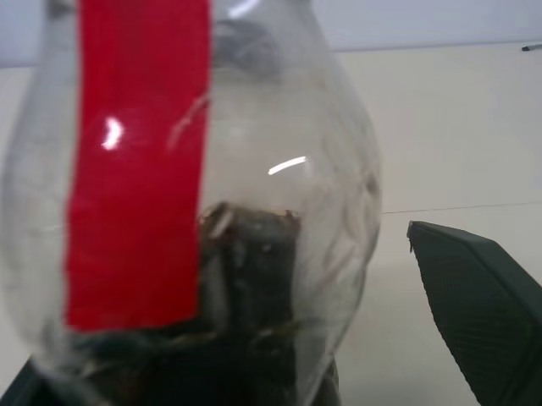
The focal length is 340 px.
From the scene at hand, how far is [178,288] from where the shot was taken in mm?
75

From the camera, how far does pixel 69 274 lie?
8.6 cm

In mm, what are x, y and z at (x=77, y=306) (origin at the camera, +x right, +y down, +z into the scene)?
(-41, 21, 70)

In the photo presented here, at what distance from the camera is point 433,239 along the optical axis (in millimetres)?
85

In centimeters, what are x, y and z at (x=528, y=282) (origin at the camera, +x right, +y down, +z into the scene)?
(4.8, 1.4, 6.2)

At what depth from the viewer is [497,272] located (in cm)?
6.4

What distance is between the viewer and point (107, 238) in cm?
10.0

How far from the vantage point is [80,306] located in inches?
2.79

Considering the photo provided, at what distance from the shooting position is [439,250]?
82mm

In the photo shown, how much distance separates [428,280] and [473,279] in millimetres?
19

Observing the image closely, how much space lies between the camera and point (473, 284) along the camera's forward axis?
69mm

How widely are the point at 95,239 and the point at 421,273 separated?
0.094 m

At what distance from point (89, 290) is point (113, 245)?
0.020 metres

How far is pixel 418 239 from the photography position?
9.3cm

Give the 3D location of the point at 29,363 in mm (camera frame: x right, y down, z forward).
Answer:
(-46, 30, 64)
